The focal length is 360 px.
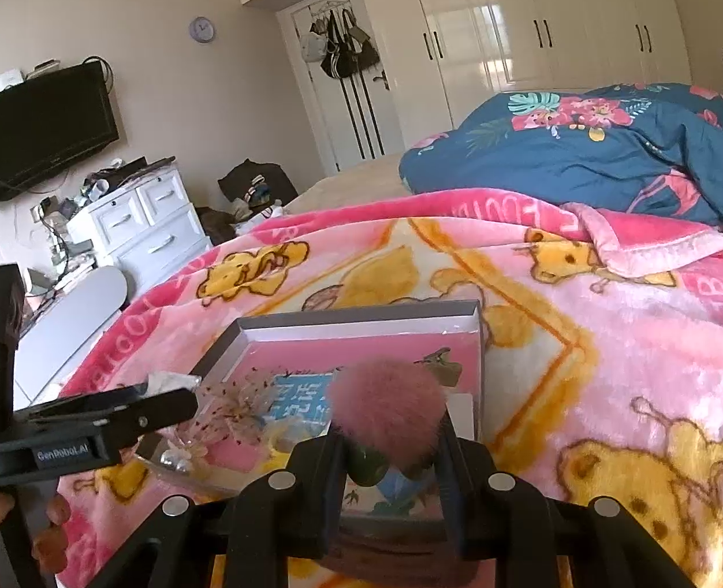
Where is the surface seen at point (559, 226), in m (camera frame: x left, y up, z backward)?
(-0.283, 0.105, -0.452)

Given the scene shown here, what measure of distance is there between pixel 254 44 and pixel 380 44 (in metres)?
1.10

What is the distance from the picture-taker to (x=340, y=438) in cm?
9.5

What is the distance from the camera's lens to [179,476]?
24.4 centimetres

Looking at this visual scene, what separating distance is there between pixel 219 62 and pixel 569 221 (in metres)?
2.68

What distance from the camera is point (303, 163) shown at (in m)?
3.16

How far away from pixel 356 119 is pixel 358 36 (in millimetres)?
850

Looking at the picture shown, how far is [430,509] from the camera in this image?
203mm

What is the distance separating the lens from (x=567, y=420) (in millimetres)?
230

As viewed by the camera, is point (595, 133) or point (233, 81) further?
point (233, 81)

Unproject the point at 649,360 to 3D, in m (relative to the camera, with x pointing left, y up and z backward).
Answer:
(-0.258, -0.054, -0.237)

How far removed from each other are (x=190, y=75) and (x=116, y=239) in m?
1.41

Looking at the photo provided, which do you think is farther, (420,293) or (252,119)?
(252,119)

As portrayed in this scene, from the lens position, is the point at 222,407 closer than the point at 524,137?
Yes

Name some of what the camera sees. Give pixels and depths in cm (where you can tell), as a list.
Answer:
- pink fluffy pom-pom hair clip (387, 408): 9.8 cm
- wall TV (41, 131)
- white dresser (145, 223): 132.8 cm
- pink bear blanket (653, 363): 23.3 cm

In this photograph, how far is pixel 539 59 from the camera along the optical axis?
1860 millimetres

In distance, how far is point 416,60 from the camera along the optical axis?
2.19m

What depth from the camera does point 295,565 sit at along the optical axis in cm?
18.7
